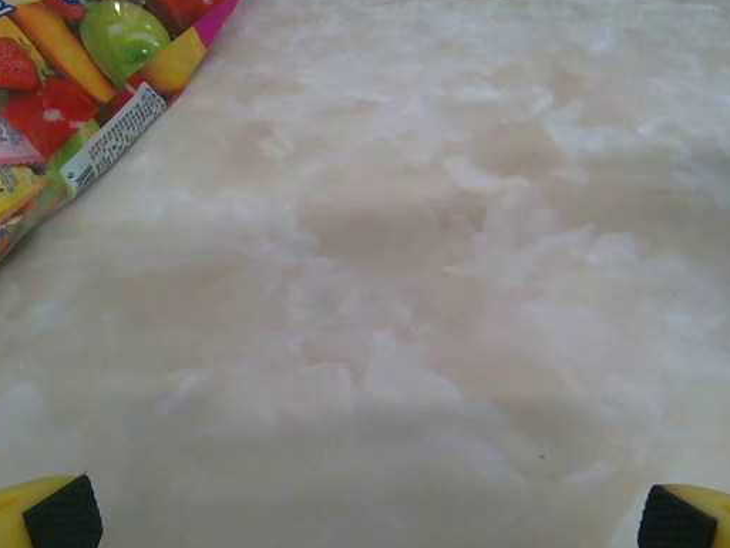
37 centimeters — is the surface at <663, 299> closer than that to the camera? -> yes
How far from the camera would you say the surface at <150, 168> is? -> 23.0 centimeters
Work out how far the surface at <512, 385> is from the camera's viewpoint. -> 16.5 centimeters
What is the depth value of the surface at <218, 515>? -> 14.2 centimeters
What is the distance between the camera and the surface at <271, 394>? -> 16.4 centimeters
